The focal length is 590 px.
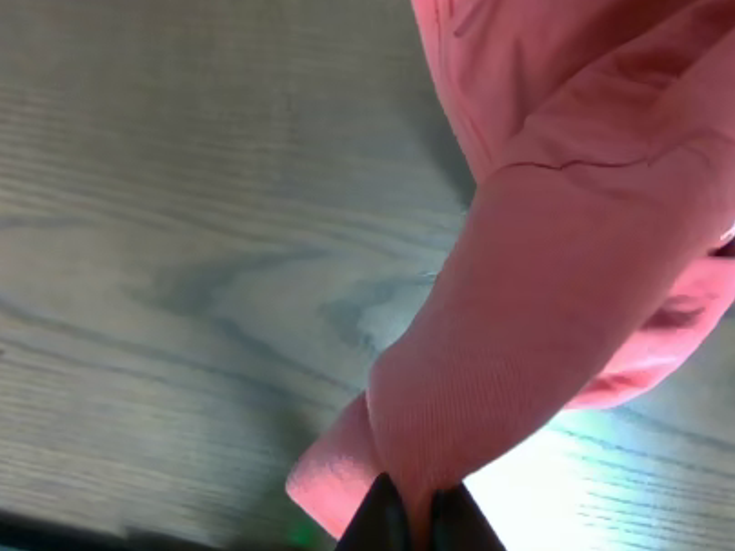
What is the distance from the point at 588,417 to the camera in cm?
29.2

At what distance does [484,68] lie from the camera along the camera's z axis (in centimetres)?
27.4

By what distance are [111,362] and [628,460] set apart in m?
0.298

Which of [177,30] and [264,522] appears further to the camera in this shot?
[264,522]

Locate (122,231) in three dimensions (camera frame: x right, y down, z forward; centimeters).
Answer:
(-13.7, -2.4, 34.6)

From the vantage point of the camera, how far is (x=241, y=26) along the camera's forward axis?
0.308m

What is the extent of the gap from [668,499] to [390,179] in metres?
0.218

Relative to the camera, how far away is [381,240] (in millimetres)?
307

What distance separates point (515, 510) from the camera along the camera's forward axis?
31.1 centimetres

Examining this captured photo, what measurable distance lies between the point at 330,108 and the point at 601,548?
272 millimetres

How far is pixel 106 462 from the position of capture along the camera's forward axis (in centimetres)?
37.6

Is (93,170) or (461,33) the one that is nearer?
(461,33)

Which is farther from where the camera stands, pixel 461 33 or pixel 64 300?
pixel 64 300

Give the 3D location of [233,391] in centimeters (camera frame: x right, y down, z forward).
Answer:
(-7.6, 6.7, 34.4)

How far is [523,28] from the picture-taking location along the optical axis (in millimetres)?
265

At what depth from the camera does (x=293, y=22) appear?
301 millimetres

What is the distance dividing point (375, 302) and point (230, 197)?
0.097m
